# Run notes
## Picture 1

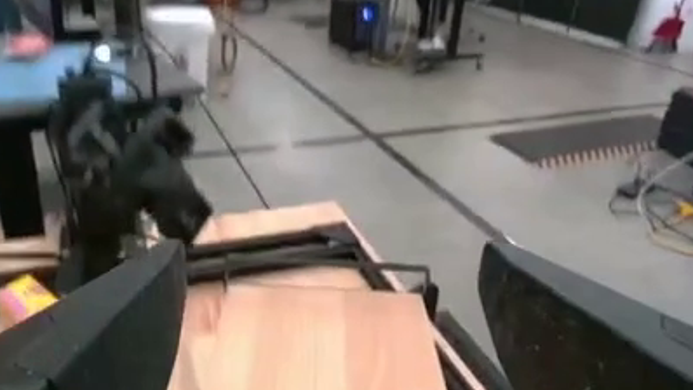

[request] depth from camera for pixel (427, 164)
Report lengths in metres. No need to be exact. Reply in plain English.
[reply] Pixel (427, 164) lies at roughly 3.4 m from the camera.
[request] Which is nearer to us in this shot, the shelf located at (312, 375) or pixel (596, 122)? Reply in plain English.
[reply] Weighing the shelf located at (312, 375) against pixel (596, 122) for camera distance, the nearer is the shelf located at (312, 375).
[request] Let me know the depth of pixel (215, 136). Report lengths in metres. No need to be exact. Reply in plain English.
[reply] In camera coordinates, pixel (215, 136) has a depth of 3.5 m.
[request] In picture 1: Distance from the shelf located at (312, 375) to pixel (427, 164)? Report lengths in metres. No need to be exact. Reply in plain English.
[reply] The segment joining pixel (427, 164) and the shelf located at (312, 375) has a length of 2.9 m.
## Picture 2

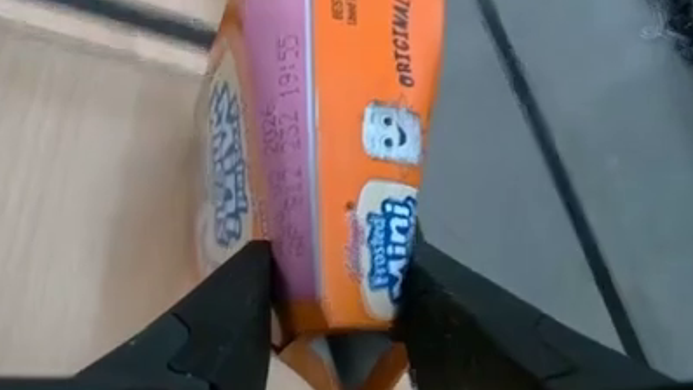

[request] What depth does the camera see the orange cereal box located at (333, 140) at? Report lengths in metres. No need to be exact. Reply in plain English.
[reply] The depth at the orange cereal box located at (333, 140) is 0.1 m.
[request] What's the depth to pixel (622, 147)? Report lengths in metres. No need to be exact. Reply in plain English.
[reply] In camera coordinates, pixel (622, 147) has a depth of 2.1 m.
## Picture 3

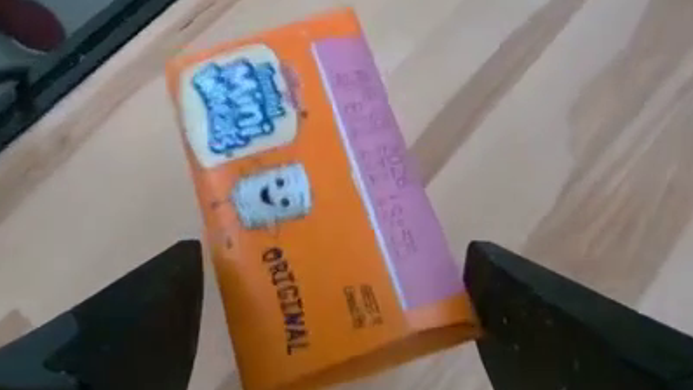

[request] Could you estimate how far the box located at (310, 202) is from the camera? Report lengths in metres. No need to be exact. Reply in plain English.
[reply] The z-distance from the camera to the box located at (310, 202) is 0.1 m.
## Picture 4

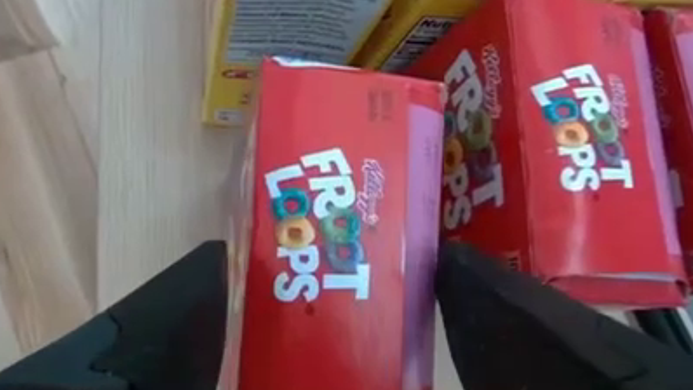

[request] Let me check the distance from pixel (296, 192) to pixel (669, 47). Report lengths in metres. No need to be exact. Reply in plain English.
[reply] The distance from pixel (296, 192) to pixel (669, 47) is 0.1 m.
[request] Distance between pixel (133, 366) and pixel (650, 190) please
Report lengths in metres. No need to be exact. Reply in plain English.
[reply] The distance of pixel (133, 366) from pixel (650, 190) is about 0.1 m.
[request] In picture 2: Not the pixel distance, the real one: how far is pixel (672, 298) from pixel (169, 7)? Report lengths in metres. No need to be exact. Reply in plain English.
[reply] A string stretched from pixel (672, 298) to pixel (169, 7) would measure 2.0 m.
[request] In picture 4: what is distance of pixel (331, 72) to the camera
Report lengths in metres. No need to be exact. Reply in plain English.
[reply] The z-distance from the camera to pixel (331, 72) is 0.1 m.
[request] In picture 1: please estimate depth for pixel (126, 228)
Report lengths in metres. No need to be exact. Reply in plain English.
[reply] Looking through the camera, pixel (126, 228) is about 0.7 m away.
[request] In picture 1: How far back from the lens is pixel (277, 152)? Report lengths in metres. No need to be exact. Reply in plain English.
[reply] Pixel (277, 152) appears at a camera distance of 3.4 m.
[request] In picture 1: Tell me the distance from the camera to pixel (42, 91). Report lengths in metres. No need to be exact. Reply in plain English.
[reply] The camera sees pixel (42, 91) at a depth of 1.0 m.
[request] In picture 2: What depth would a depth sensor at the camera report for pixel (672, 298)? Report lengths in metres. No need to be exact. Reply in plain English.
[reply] In camera coordinates, pixel (672, 298) has a depth of 1.9 m.
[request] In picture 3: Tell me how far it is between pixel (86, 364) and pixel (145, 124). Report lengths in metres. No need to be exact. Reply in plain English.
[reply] The distance of pixel (86, 364) from pixel (145, 124) is about 0.2 m.
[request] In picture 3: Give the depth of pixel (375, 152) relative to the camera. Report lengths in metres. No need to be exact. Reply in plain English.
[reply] The range from the camera to pixel (375, 152) is 0.1 m.
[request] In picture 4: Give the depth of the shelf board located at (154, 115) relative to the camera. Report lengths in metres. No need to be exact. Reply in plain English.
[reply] The estimated depth of the shelf board located at (154, 115) from the camera is 0.2 m.
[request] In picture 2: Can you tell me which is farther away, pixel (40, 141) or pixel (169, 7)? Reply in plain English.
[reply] Between pixel (40, 141) and pixel (169, 7), the object deeper in the scene is pixel (169, 7).
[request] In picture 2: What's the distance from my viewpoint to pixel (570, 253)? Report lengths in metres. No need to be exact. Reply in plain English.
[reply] Pixel (570, 253) is at a depth of 1.8 m.
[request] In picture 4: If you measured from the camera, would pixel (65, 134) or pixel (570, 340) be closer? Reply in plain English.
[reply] Of pixel (65, 134) and pixel (570, 340), the shallower in depth is pixel (570, 340).
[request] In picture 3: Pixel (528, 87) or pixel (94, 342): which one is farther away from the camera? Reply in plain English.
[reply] Of pixel (528, 87) and pixel (94, 342), the one sitting further away is pixel (528, 87).
